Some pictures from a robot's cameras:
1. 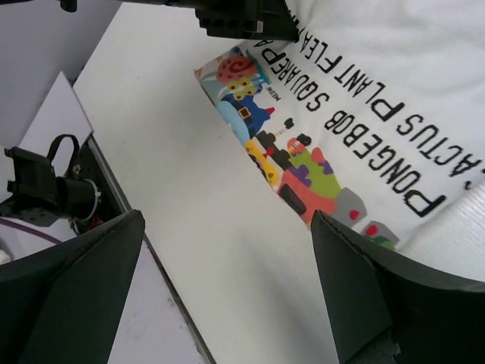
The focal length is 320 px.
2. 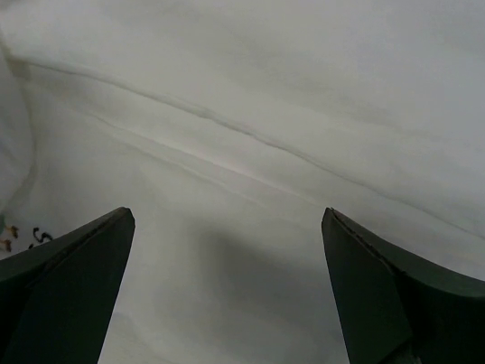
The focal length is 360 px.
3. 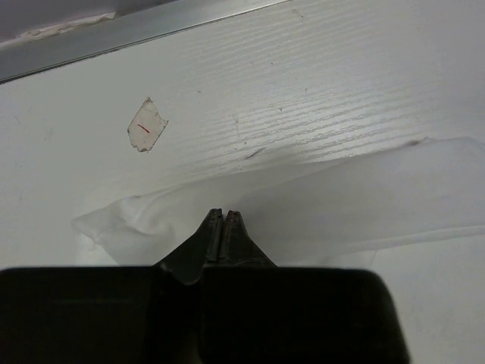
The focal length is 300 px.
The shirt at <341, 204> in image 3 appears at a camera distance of 0.17 meters.
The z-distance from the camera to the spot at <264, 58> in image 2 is 0.19 meters.
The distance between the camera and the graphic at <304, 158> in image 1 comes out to 0.32 meters.
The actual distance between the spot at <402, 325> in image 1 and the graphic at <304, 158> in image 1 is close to 0.26 meters.
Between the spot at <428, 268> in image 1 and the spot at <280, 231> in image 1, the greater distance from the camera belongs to the spot at <280, 231> in image 1.
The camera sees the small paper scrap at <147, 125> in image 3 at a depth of 0.18 meters.
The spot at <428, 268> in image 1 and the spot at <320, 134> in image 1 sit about 0.25 meters from each other.
